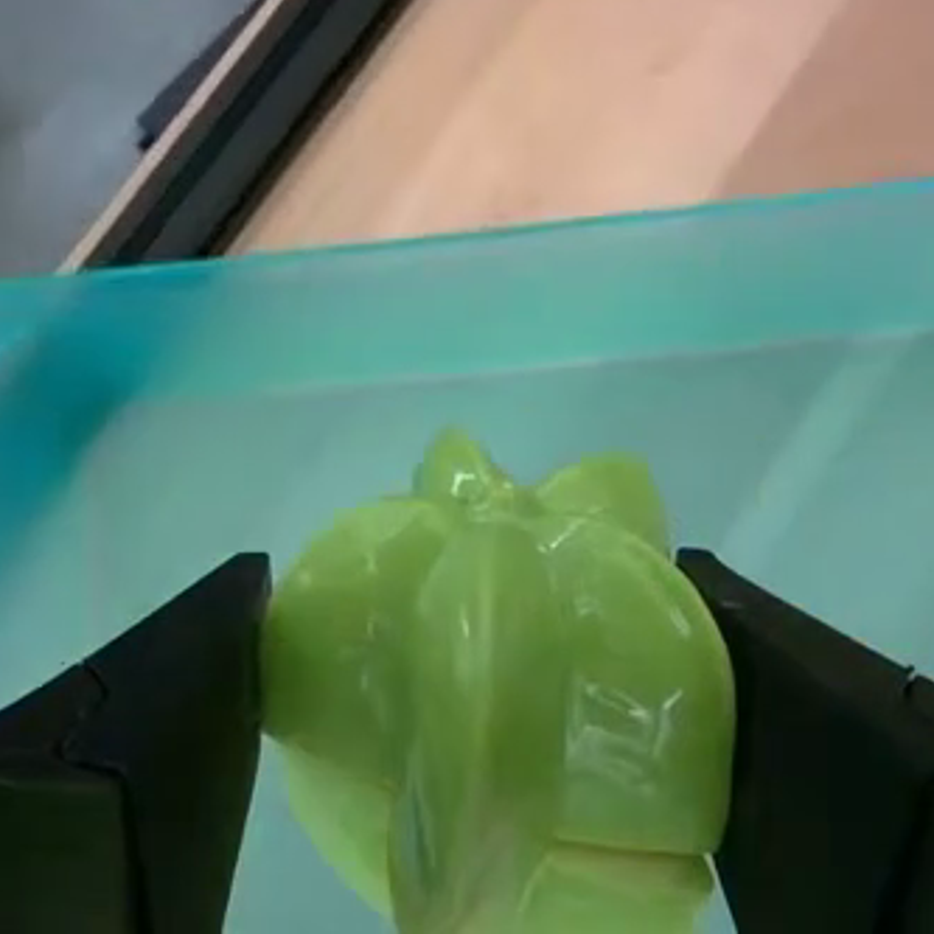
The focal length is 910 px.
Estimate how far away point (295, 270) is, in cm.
16.9
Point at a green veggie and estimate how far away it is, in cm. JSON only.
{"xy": [497, 682], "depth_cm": 7.7}
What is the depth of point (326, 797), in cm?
9.2
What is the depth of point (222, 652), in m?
0.081
